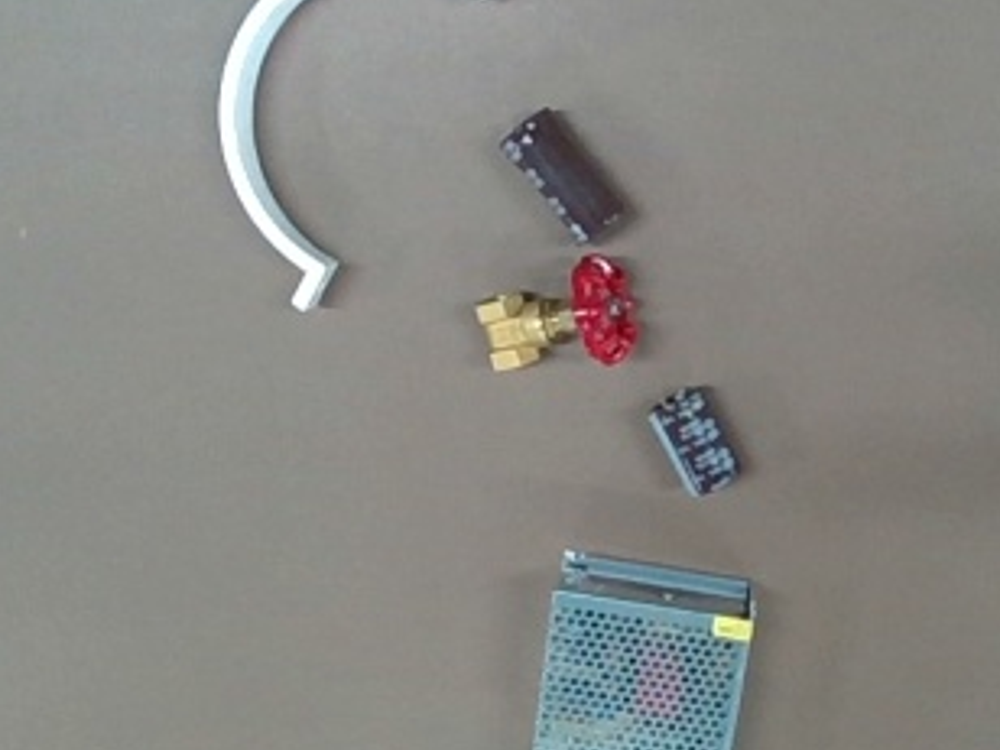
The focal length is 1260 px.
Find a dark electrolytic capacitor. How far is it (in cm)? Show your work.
Position in the image: (540, 144)
Opposite edges: (524, 123), (609, 230)
Size in the image = sqrt((609 - 524)^2 + (230 - 123)^2) = 137 px
Physical size ≈ 6.3 cm
Depth = focal length * physical size / size in the image = 1260 * 6.3 / 137 = 57.9 cm
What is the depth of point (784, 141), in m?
0.601
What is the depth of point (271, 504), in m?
0.661
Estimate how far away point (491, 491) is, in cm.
65.0
